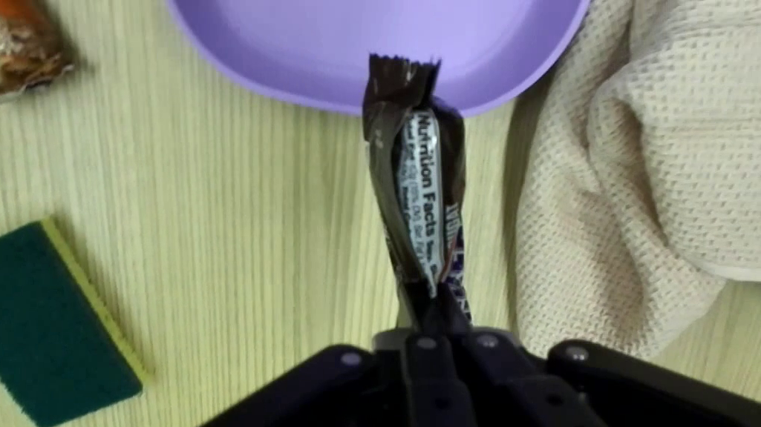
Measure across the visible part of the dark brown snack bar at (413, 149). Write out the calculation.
Physical size ≈ 6.2 cm
Edge pixels: (411, 61), (418, 281)
Size in pixels = √((418 - 411)² + (281 - 61)²) = 220 px
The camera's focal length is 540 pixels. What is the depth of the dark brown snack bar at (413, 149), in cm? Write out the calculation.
Distance = focal length · physical size / size in pixels = 540 · 6.2 / 220 = 15.2 cm
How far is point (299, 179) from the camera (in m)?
0.28
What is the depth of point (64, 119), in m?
0.27
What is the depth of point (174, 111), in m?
0.27
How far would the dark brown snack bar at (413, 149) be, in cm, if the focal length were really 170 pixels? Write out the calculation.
Distance = focal length · physical size / size in pixels = 170 · 6.2 / 220 = 4.8 cm
